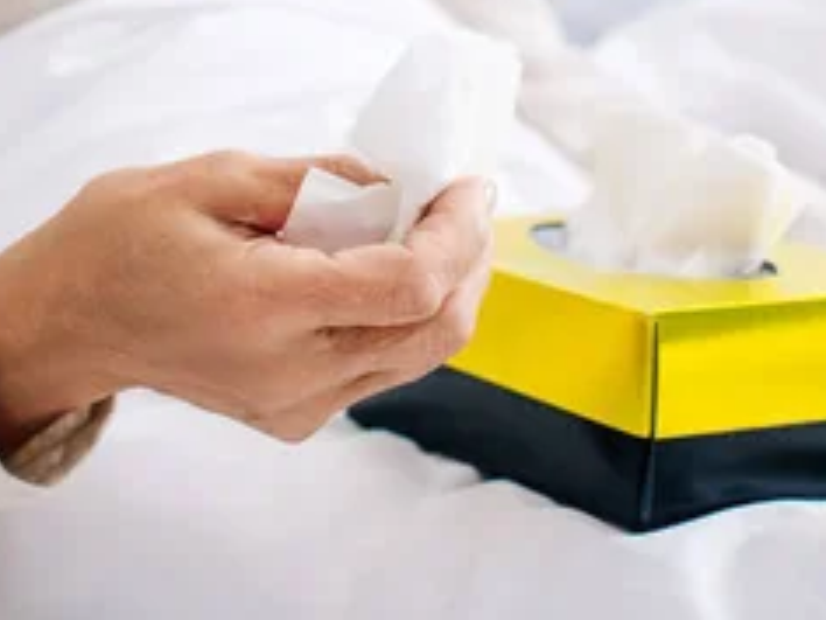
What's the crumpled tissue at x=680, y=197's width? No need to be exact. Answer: 8 centimetres
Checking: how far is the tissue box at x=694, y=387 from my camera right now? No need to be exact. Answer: 108 centimetres
